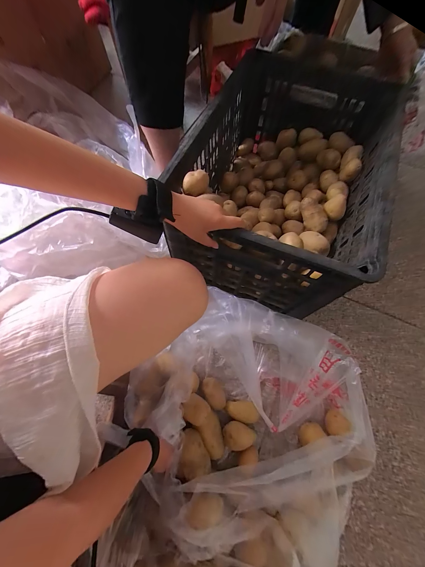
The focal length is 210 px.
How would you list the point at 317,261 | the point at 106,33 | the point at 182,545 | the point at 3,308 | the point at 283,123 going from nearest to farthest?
the point at 3,308 < the point at 317,261 < the point at 182,545 < the point at 283,123 < the point at 106,33

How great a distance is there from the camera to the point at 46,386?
7.38 inches

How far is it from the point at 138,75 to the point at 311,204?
1.502 feet

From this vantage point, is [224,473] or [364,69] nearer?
[224,473]

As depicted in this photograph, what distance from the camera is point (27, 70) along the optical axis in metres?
0.609

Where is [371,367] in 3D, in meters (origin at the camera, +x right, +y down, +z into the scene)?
(0.379, 0.200, 0.507)

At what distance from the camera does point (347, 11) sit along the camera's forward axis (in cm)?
82.6

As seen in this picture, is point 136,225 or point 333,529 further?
point 333,529

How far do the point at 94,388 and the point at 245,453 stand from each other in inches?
14.88

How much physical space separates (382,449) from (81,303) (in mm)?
635

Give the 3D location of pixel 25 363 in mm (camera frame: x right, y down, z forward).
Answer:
(-164, 70, 186)

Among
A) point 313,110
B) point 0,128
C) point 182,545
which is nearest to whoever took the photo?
point 0,128

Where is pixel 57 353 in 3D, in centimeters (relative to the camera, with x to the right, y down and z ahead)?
(-13.9, 6.3, 19.1)

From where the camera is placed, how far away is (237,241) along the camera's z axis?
1.009 feet

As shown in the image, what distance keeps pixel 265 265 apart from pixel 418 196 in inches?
28.09

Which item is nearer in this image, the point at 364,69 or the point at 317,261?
the point at 317,261

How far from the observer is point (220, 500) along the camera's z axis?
34.6 cm

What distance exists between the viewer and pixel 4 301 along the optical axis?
21.5 centimetres

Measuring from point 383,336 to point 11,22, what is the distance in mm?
1370

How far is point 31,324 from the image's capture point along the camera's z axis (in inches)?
7.59

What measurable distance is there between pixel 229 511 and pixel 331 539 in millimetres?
175

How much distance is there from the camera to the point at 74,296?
7.97 inches

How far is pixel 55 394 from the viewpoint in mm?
189
